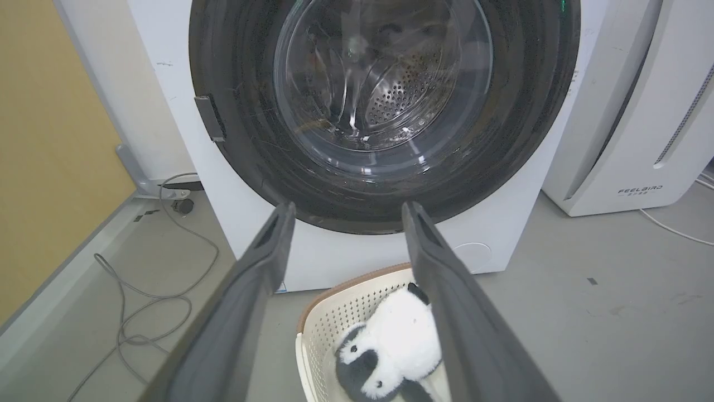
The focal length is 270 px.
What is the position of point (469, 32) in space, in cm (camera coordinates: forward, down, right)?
(36.4, -22.2, 15.8)

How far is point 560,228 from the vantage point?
2.608ft

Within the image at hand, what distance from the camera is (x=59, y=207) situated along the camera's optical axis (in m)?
0.72

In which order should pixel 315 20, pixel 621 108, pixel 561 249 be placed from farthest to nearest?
pixel 561 249, pixel 621 108, pixel 315 20

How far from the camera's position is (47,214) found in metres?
0.69

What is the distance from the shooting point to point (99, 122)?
84.6cm

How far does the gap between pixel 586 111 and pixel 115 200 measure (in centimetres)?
146.3

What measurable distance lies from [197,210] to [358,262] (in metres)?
0.72

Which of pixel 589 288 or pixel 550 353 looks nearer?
pixel 550 353

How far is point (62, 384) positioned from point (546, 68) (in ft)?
3.50

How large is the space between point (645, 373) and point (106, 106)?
1.57 meters

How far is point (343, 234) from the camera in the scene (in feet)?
1.78

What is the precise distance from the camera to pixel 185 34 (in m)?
0.33

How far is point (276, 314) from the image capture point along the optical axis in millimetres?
639

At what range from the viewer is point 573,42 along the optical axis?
0.32 m

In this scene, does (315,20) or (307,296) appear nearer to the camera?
(315,20)

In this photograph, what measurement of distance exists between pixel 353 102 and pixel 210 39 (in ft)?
0.69

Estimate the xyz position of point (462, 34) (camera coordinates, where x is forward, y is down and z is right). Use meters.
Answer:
(0.369, -0.221, 0.150)

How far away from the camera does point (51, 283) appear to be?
2.266ft

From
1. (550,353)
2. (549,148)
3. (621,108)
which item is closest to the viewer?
(549,148)

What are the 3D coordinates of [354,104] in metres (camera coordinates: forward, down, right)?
(0.439, -0.145, 0.001)

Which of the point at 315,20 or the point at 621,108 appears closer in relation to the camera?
the point at 315,20

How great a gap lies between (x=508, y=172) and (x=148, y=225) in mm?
1123
